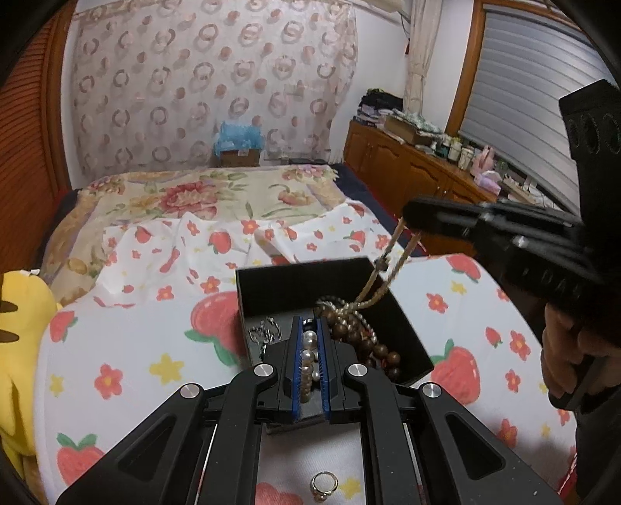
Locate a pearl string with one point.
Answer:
(309, 361)

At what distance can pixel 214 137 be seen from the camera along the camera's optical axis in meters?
1.584

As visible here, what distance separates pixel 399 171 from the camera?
153.1 centimetres

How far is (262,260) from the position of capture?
2.110 feet

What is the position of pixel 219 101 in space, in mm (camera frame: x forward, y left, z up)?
(1401, 687, 1227)

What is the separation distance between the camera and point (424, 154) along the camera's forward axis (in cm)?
133.1

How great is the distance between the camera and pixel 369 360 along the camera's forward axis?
0.194 m

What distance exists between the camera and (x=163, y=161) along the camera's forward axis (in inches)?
59.18

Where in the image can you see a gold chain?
(368, 289)

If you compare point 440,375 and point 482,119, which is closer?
point 440,375

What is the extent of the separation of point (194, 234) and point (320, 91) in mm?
1654

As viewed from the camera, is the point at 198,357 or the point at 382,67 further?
the point at 382,67

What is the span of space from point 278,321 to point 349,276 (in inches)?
3.29

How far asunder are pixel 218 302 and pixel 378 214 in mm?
915

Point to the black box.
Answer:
[295, 286]

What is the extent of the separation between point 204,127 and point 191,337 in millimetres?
1856

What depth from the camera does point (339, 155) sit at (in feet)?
6.894

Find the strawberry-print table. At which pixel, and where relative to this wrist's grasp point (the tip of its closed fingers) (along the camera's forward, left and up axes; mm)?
(128, 373), offset (21, 163, -63)

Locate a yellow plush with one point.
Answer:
[19, 330]

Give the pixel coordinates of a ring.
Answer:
(324,486)

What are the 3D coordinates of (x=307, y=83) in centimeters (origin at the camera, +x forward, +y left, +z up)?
(151.0, 2.2, 144.6)

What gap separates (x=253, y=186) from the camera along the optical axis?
3.392 feet

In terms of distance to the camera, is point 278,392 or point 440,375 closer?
point 278,392
